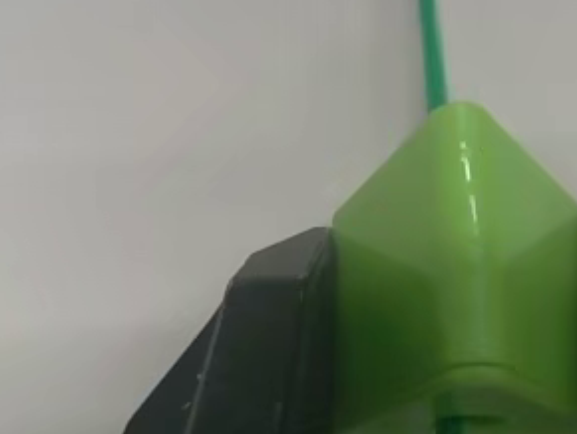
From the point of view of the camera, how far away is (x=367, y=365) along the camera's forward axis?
3.32 inches

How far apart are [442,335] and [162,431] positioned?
1.09 inches

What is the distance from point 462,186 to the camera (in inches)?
3.30

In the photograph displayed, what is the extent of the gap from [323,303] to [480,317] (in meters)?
0.016

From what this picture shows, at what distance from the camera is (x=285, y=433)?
6.2 cm

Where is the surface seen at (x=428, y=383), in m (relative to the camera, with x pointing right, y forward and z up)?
(0.014, 0.076, -0.016)

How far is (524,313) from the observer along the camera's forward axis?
0.252ft

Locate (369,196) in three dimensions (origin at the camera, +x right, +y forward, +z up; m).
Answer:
(0.010, 0.096, 0.003)

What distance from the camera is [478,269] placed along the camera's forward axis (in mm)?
78

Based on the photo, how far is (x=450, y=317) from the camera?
76 mm

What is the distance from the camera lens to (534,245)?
83 mm

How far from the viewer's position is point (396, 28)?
0.123 m

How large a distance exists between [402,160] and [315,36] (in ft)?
0.133

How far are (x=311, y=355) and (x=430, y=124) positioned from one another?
35 millimetres

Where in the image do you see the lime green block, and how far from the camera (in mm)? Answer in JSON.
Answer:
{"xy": [460, 281], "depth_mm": 78}
